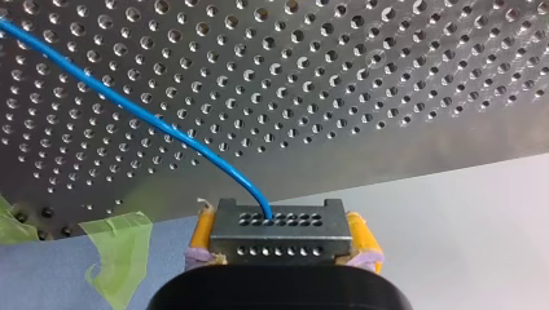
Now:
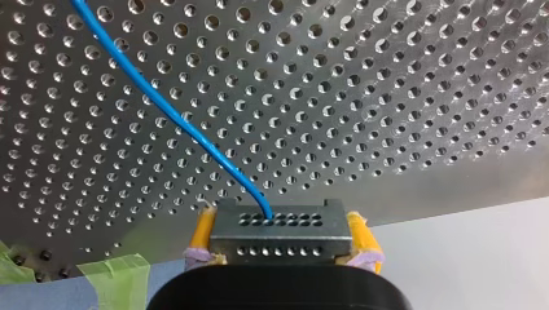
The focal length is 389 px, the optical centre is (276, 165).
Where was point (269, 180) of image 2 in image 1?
[271, 132]
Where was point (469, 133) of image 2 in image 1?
[475, 81]
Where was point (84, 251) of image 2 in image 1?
[86, 208]
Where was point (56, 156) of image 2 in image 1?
[54, 107]
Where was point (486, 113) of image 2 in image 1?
[493, 59]
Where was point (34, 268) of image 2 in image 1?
[36, 225]
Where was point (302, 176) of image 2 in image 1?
[304, 128]
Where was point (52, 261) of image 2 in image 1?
[54, 218]
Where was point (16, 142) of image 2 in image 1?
[14, 91]
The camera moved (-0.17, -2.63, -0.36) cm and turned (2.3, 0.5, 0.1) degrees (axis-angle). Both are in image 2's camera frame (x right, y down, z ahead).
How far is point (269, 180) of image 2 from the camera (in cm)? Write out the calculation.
Same point in image 1: (271, 132)
Lens distortion: small
Corrected for the turn = (271, 132) rotated by (-2.3, -0.5, -0.1) degrees = (268, 148)
Disparity in y = 148 − 180 = -32 px
Pixels from centre = 148 − 165 = -17 px
Depth = (focal length × move down − pixels from centre × move ahead) ÷ disparity = (389 × (-2.63) − (-17) × (-0.36)) ÷ (-32) = (-1023.07 − 6.12) ÷ (-32) = -1029.19 ÷ (-32) = 32.2 cm
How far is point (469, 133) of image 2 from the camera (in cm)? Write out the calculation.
Same point in image 1: (475, 81)
Lens distortion: small
Corrected for the turn = (475, 81) rotated by (-2.3, -0.5, -0.1) degrees = (469, 97)
Disparity in y = 97 − 133 = -36 px
Pixels from centre = 97 − 165 = -68 px
Depth = (focal length × move down − pixels from centre × move ahead) ÷ disparity = (389 × (-2.63) − (-68) × (-0.36)) ÷ (-36) = (-1023.07 − 24.48) ÷ (-36) = -1047.55 ÷ (-36) = 29.1 cm
